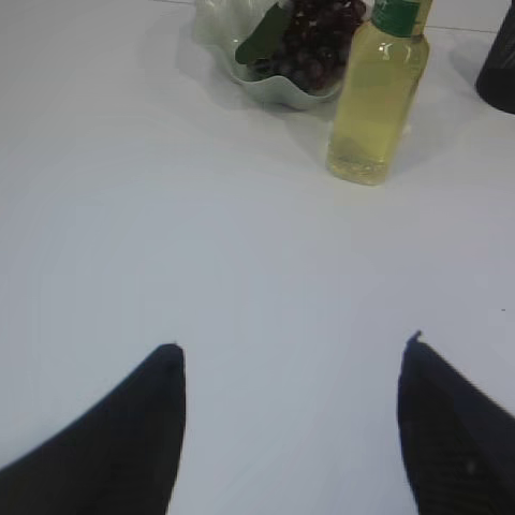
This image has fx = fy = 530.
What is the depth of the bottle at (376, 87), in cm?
42.5
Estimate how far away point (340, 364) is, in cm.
38.1
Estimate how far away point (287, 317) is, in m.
0.401
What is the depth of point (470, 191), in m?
0.508
